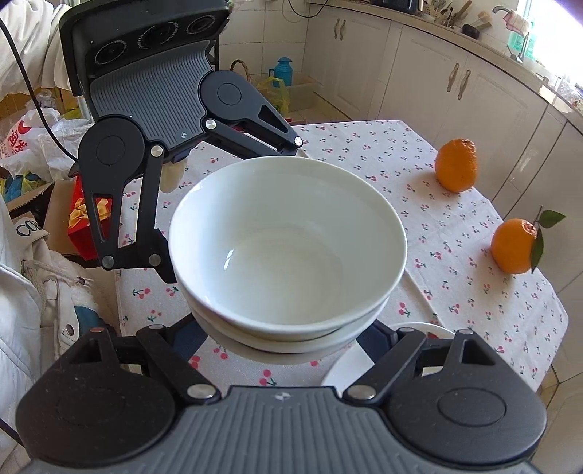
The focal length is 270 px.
Of the two, the point at x=153, y=88 and the point at x=359, y=152, the one nearest the camera is the point at x=153, y=88.
From the viewpoint of this photo, the point at x=270, y=248 is 151 mm away.
The distance from the camera to the point at x=277, y=47 is 1484 mm.
From where the picture was taken, the point at x=455, y=420 is about 39 mm away.
